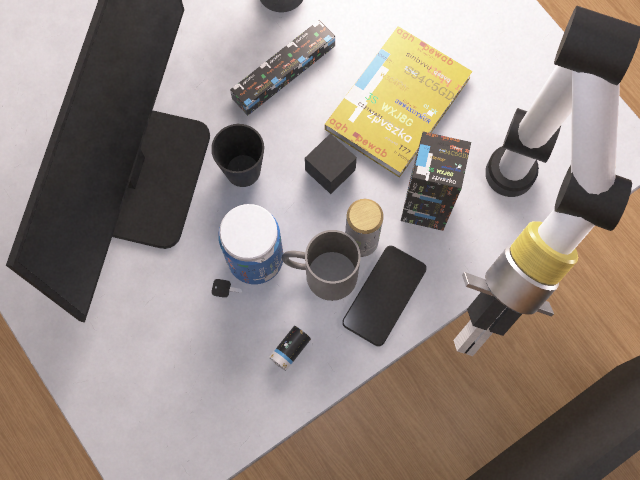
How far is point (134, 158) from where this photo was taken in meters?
1.378

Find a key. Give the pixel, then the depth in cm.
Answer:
(223,288), 141.7 cm

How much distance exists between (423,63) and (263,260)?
0.449 m

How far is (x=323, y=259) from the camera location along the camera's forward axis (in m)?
1.428

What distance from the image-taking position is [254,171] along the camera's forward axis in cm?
139.8

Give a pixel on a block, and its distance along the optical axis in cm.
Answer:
(330, 163), 141.6 cm

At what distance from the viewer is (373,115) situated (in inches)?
58.06

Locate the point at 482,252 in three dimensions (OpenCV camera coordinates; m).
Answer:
(0.254, 0.020, 1.435)

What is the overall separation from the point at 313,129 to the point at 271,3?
227 mm

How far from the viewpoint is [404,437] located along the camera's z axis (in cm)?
221.8

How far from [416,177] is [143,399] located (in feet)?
1.722

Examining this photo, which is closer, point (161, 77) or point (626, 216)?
point (161, 77)

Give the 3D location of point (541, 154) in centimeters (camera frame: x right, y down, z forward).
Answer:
(31.3, -12.1, 129.6)

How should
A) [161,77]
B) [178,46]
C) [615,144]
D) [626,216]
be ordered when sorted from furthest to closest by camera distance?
[626,216], [178,46], [161,77], [615,144]

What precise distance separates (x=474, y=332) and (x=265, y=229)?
1.115 ft

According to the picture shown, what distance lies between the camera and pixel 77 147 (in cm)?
112.9

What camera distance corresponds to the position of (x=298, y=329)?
137.0cm

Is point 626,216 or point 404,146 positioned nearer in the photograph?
point 404,146

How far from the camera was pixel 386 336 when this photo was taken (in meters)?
1.390
